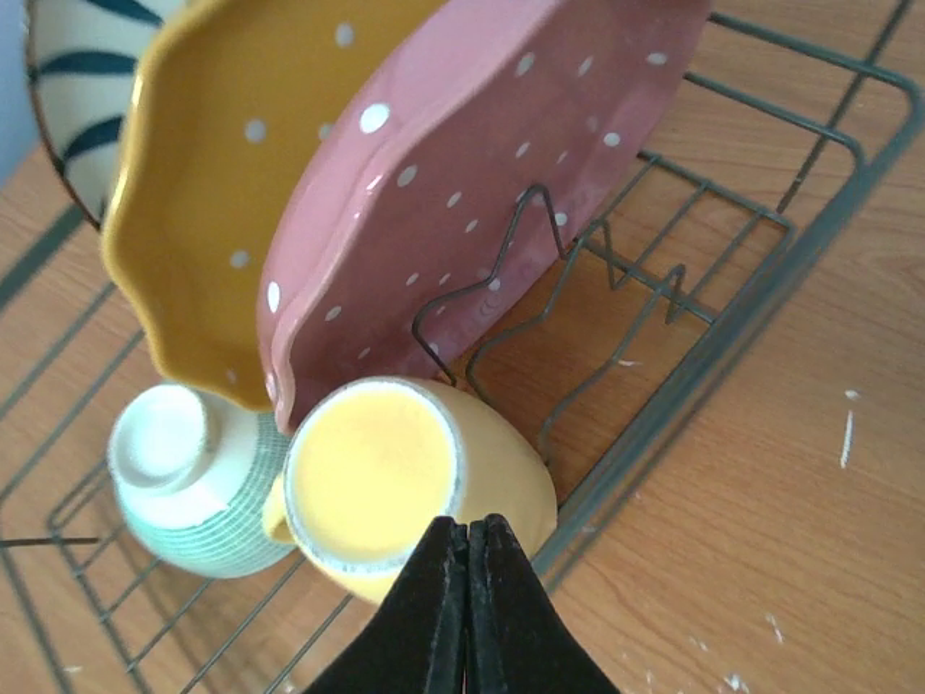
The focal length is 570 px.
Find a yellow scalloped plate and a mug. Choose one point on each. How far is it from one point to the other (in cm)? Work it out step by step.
Yellow scalloped plate: pixel (246, 83), depth ≈ 15.8 cm
Mug: pixel (393, 454), depth ≈ 16.0 cm
Gap in the image plane ≈ 11.3 cm
Depth gap = 16.0 - 15.8 = 0.2 cm
Straight-line distance = sqrt(gap in the image plane^2 + depth gap^2) = sqrt(11.3^2 + 0.2^2) = 11.3 cm
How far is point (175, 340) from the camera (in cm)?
18.5
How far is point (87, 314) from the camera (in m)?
0.38
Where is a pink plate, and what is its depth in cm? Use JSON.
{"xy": [409, 155], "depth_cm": 11.1}
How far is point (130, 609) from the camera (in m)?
0.30
